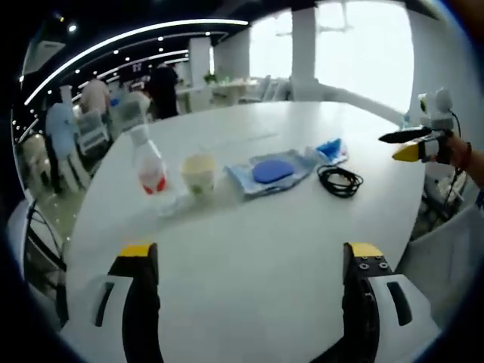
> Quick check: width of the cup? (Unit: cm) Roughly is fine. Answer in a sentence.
It's about 6 cm across.
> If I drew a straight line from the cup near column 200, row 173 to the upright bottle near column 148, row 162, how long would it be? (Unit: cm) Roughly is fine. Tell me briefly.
Roughly 9 cm.
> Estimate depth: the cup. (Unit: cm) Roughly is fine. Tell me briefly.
Estimated at 26 cm.
